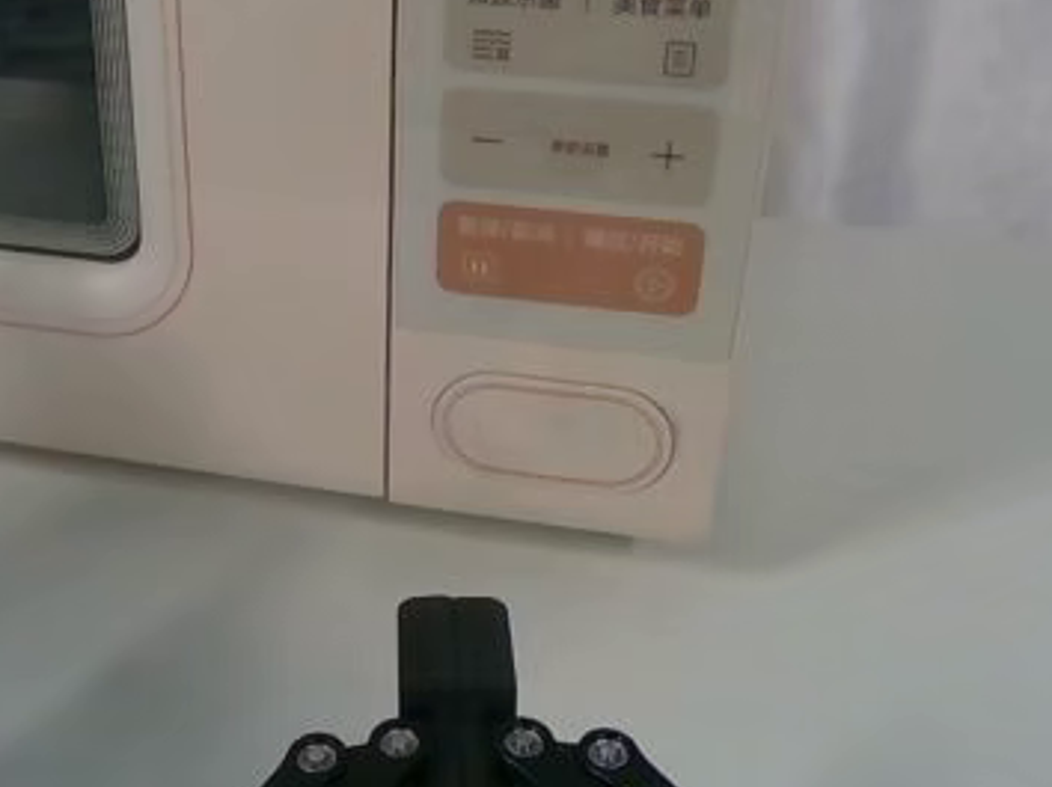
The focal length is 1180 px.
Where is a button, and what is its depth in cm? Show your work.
Position in the image: (524, 426)
Edge pixels: (434, 416), (673, 445)
Size in pixels = √((673 − 434)² + (445 − 416)²) = 241 px
Actual size ≈ 5.6 cm
Depth = focal length × actual size ÷ size in pixels = 1180 × 5.6 ÷ 241 = 27.4 cm
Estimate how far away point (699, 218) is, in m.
0.25
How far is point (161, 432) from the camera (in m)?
0.30
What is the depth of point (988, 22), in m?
0.51
